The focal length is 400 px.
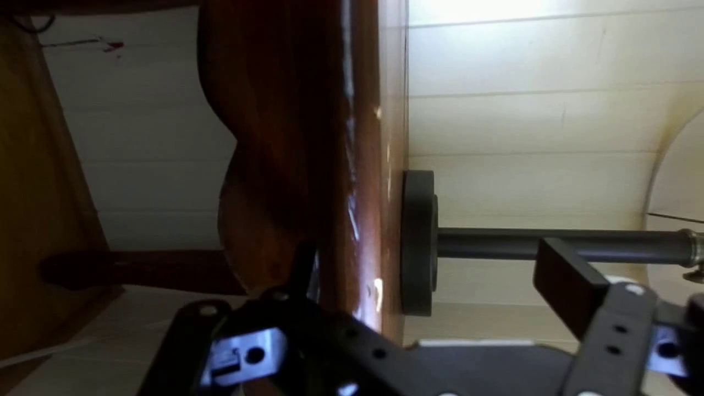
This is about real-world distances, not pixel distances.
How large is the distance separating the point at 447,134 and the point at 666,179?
0.837 feet

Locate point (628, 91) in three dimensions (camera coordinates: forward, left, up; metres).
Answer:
(0.449, -0.305, 0.123)

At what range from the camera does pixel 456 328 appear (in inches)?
21.48

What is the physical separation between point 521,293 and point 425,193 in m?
0.30

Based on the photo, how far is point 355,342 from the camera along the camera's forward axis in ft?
0.29

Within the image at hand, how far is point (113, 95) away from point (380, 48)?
0.52m

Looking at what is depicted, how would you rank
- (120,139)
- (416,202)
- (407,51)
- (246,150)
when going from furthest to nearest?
(120,139), (407,51), (416,202), (246,150)

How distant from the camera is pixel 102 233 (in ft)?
1.99

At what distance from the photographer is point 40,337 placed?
0.51m

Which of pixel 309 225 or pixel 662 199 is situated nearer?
pixel 309 225

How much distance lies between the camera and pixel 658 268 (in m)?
0.52

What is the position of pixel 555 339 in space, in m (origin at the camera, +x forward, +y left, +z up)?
(0.524, -0.261, -0.180)

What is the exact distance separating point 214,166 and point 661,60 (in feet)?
1.78

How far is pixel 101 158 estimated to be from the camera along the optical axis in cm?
56.3

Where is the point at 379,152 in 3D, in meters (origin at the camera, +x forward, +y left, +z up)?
(0.135, -0.009, 0.016)

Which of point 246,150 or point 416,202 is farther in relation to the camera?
point 416,202

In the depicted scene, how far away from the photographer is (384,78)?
14.1cm

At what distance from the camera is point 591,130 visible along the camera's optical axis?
0.47 meters

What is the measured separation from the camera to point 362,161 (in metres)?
0.13

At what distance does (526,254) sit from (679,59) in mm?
271

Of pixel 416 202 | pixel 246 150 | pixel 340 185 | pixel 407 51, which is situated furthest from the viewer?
pixel 407 51

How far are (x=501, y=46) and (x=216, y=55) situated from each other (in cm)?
38.3

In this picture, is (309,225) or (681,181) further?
(681,181)
